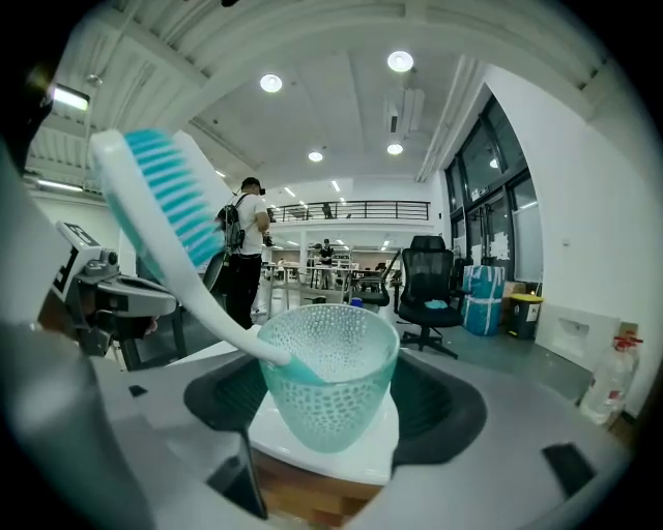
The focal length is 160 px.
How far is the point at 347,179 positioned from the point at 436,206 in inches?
151.81

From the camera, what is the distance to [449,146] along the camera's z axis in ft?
10.07

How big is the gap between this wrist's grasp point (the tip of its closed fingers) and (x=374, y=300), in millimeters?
1551

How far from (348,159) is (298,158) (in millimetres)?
2013

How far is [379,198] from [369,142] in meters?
2.13

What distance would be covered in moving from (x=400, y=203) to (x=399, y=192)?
513 millimetres

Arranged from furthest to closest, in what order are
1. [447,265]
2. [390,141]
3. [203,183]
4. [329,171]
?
[329,171]
[390,141]
[203,183]
[447,265]

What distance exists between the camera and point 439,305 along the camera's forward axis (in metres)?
1.14

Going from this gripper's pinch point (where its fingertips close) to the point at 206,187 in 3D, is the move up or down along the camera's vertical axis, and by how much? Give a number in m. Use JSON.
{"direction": "up", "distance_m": 1.948}

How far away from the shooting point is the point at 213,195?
3017 millimetres

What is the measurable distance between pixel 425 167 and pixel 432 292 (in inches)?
216.95

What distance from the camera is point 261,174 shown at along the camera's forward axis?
639.6 centimetres

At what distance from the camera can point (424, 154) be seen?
4315 mm

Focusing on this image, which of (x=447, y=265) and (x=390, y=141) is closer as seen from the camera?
(x=447, y=265)

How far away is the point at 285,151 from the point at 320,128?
5.817 feet

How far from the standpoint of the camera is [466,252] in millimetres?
3289

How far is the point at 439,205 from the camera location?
436.0 centimetres

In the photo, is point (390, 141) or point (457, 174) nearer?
point (457, 174)

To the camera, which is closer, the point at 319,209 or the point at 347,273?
the point at 347,273

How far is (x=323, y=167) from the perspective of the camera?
5902 millimetres

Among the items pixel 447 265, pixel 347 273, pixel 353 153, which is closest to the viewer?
pixel 447 265

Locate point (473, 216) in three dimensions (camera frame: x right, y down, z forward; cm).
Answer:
(351.9, -133.1, 297.2)

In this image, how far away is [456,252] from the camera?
3.73 m

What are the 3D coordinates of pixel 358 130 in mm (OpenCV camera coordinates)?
(882, -4508, 4026)

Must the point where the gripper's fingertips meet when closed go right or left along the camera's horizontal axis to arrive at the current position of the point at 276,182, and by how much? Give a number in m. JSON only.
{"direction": "left", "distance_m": 2.716}

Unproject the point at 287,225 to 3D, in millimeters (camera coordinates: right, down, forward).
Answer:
(-1880, -1938, 6403)

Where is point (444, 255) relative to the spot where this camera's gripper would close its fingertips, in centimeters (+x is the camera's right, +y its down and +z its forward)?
(110.9, -20.3, 122.2)
